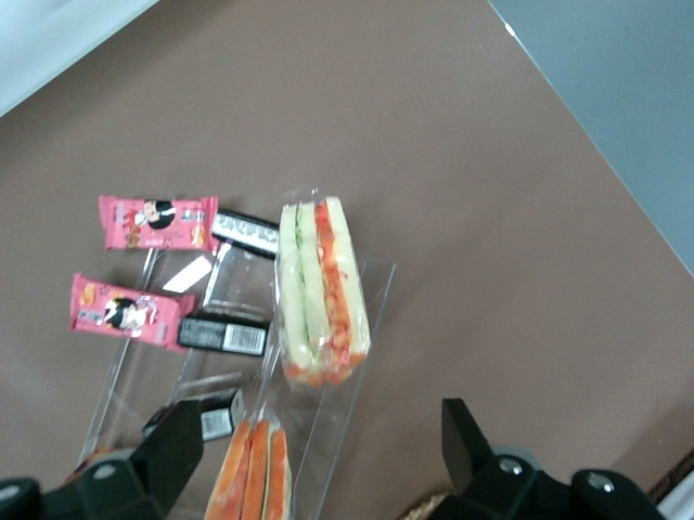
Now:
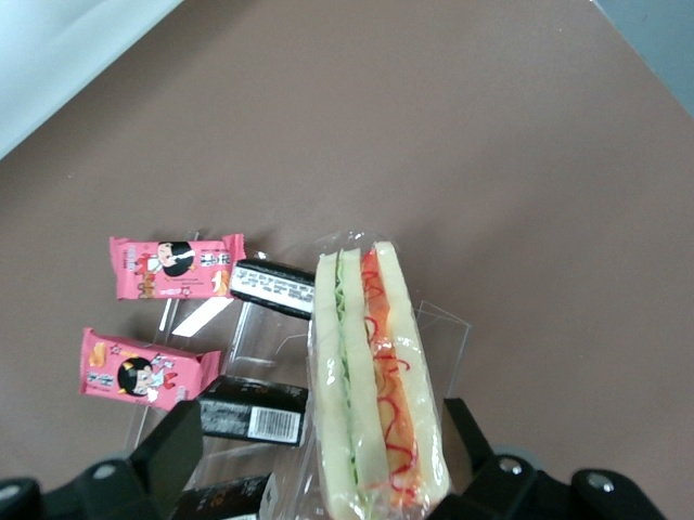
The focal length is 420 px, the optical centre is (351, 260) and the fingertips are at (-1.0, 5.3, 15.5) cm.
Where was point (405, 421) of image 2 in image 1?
[342, 306]
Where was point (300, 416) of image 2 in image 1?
[265, 332]
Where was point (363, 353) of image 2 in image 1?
[315, 267]
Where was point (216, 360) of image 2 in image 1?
[191, 302]
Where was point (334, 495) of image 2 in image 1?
[293, 346]
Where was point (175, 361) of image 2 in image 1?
[157, 301]
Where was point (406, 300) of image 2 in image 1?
[346, 235]
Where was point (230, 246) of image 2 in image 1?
[206, 206]
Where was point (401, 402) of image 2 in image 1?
[340, 295]
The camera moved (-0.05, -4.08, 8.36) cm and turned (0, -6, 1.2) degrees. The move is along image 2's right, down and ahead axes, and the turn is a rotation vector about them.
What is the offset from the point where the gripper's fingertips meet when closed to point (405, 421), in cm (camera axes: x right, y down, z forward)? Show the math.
Same point in image 1: (342, 306)
Lens distortion: small
Corrected for the turn = (342, 306) rotated by (0, 6, -1.2) degrees = (387, 306)
Disparity in y = 306 − 421 = -115 px
Pixels from centre = 306 − 260 = 46 px
Depth = (focal length × move down − pixels from centre × move ahead) / disparity = (420 × (-4.08) − 46 × 8.36) / (-115) = (-1713.6 − 384.56) / (-115) = -2098.16 / (-115) = 18.2 cm
Right of the camera = (x − centre x) × depth / focal length = (405 − 351) × 18.2 / 420 = 2.3 cm
Down from the camera = (y − centre y) × depth / focal length = (421 − 260) × 18.2 / 420 = 7.0 cm
Offset = (right, down, depth) − fingertips = (2.3, 7.0, 18.2) − (-1.0, 5.3, 15.5) = (3.3, 1.7, 2.7) cm
Is that point where the fingertips would close? no
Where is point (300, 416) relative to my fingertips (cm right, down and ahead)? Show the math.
Same point in image 1: (265, 332)
Lens distortion: small
Corrected for the turn = (265, 332) rotated by (0, 6, -1.2) degrees = (312, 332)
Disparity in y = 332 − 416 = -84 px
Pixels from centre = 332 − 260 = 72 px
Depth = (focal length × move down − pixels from centre × move ahead) / disparity = (420 × (-4.08) − 72 × 8.36) / (-84) = (-1713.6 − 601.92) / (-84) = -2315.52 / (-84) = 27.6 cm
Right of the camera = (x − centre x) × depth / focal length = (300 − 351) × 27.6 / 420 = -3.4 cm
Down from the camera = (y − centre y) × depth / focal length = (416 − 260) × 27.6 / 420 = 10.3 cm
Offset = (right, down, depth) − fingertips = (-3.4, 10.3, 27.6) − (-1.0, 5.3, 15.5) = (-2.4, 5.0, 12.1) cm
Is that point where the fingertips would close? no
